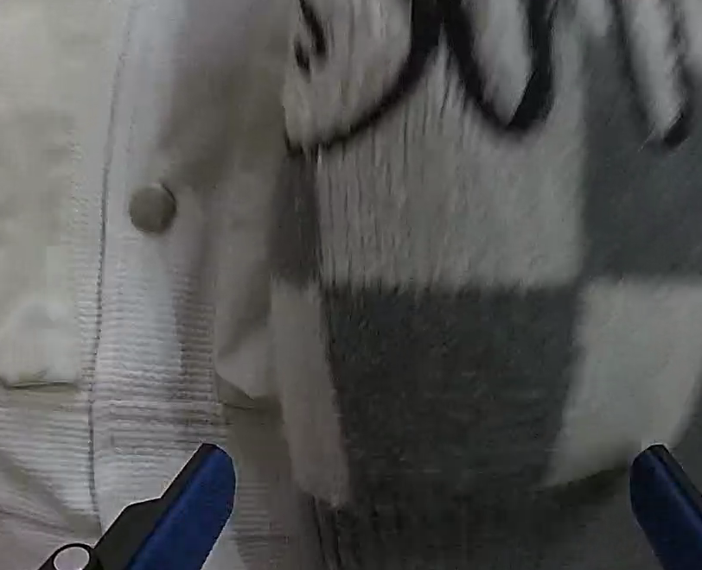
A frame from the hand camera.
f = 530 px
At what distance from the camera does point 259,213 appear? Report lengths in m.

0.166m

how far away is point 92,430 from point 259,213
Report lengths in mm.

89mm

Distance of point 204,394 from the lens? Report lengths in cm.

16.2cm

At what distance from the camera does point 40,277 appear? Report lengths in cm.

14.9cm

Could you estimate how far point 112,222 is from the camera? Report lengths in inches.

6.2in

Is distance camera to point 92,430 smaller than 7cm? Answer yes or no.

no

